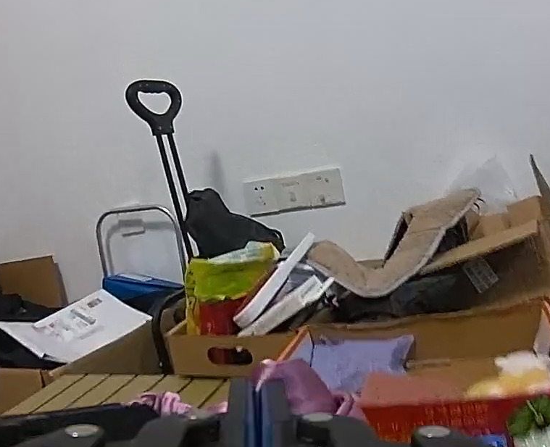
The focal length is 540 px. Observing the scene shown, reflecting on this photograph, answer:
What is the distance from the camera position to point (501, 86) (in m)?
1.12

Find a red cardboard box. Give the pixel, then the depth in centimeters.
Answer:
[461,411], 45.1 centimeters

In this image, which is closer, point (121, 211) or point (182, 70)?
point (182, 70)

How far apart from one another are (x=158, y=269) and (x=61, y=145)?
50.5 centimetres

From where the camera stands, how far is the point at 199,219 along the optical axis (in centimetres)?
118.7

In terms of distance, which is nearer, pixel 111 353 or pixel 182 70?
pixel 111 353

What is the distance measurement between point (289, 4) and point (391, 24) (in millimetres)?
258

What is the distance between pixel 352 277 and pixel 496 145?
1.815 feet

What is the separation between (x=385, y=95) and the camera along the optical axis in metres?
1.22

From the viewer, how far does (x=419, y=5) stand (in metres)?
1.15

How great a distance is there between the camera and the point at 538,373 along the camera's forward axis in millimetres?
479

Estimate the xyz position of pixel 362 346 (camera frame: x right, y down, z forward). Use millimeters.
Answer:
(116, 160, 689)

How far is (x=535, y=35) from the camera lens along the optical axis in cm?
106.2

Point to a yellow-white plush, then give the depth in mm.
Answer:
[516, 372], 497 mm

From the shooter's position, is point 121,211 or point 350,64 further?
point 121,211

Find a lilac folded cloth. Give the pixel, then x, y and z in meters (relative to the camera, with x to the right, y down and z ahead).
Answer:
(360, 353), at (0.111, 0.167, 0.677)

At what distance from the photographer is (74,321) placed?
4.036 feet

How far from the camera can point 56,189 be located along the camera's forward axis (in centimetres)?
163.0

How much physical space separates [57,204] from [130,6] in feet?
2.19

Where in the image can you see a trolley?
(172, 168)

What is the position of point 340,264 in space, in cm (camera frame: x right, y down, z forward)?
(10.6, 6.7, 87.6)
